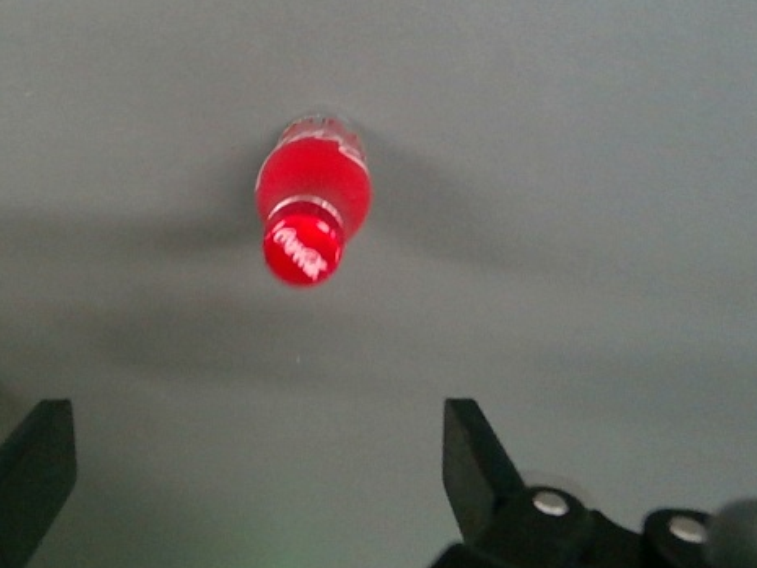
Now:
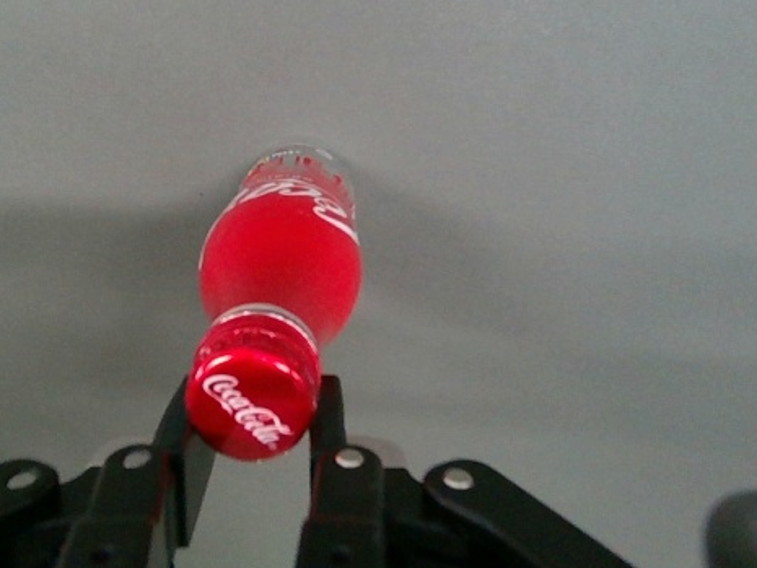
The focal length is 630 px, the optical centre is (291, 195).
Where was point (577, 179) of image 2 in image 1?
[530, 137]
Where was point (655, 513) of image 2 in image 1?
[596, 411]
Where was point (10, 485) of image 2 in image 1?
on the gripper
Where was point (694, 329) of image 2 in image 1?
[625, 259]
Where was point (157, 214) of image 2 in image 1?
[197, 164]
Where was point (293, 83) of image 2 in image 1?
[306, 60]
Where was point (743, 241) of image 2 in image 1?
[662, 187]
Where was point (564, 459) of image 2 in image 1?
[522, 366]
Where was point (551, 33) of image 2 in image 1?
[508, 21]
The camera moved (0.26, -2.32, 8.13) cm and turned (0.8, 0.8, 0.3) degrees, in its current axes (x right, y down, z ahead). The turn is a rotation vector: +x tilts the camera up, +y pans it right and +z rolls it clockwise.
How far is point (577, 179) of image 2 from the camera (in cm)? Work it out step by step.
Match in image 1: (530, 137)
Lens distortion: small
Without the rotation = (530, 137) rotated by (-0.8, -0.8, -0.3) degrees = (519, 145)
Parallax in x = 519 - 577 = -58 px
Pixels from centre = 519 - 291 = 228 px
Depth = (focal length * move right - pixels from centre * move ahead) / parallax = (630 * 0.26 - 228 * 8.13) / (-58) = (163.8 - 1853.64) / (-58) = -1689.84 / (-58) = 29.1 cm
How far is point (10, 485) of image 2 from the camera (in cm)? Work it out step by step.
Match in image 1: it moves with the camera, so can't triangulate
Estimated depth ~ 10.1 cm
